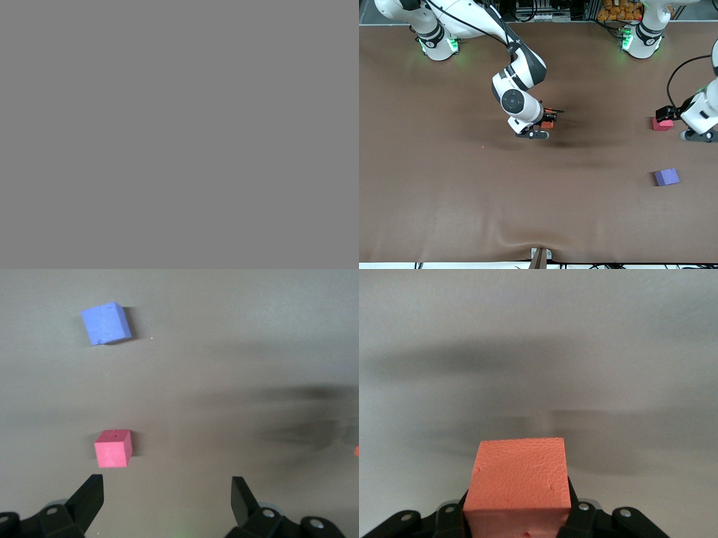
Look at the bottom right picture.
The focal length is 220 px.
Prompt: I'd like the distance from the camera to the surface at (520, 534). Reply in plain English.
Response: The surface at (520, 534) lies at roughly 11.9 cm from the camera.

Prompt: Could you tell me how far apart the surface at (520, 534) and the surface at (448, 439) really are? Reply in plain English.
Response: From the surface at (520, 534) to the surface at (448, 439) it is 17.7 cm.

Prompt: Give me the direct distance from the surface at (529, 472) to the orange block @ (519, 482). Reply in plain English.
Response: The actual distance between the surface at (529, 472) and the orange block @ (519, 482) is close to 0.9 cm.

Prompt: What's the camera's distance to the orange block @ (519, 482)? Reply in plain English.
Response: The distance between the lens and the orange block @ (519, 482) is 12.4 cm.

